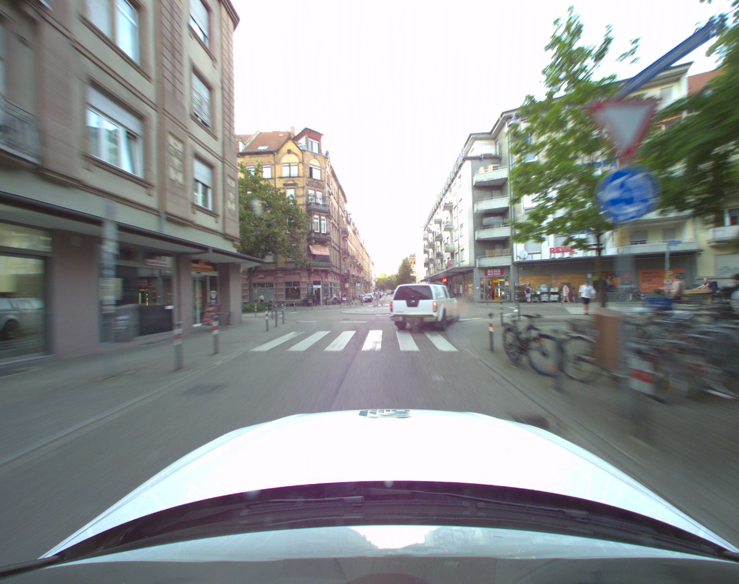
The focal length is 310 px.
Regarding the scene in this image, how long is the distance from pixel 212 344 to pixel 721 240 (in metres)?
32.7

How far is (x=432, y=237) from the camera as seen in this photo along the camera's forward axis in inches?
2231

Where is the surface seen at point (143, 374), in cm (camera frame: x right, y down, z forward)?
(-417, 151, 593)

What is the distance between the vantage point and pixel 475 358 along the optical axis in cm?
698

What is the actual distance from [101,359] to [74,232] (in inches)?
120

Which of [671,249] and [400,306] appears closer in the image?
[400,306]

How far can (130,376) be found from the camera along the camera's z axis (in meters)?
5.88

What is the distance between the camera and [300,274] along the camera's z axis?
124 ft

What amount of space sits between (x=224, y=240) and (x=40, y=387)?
1033cm

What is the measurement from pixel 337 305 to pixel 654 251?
3054cm

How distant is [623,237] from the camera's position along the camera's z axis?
24.8 m

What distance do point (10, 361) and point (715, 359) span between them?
11.8m

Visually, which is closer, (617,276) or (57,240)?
(57,240)

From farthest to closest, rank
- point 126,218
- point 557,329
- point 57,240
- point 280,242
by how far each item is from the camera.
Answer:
point 280,242, point 126,218, point 57,240, point 557,329

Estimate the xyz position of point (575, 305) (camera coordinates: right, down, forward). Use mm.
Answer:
(14506, 957, 21506)

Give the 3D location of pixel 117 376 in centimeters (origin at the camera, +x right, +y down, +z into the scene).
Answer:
(-462, 153, 590)

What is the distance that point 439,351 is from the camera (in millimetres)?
7739

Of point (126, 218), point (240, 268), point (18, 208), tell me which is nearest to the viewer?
point (18, 208)

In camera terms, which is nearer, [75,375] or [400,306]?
[75,375]

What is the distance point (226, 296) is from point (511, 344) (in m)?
12.9

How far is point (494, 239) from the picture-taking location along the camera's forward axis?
1225 inches

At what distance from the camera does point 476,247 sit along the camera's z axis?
3135cm

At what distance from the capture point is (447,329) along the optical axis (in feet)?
38.7
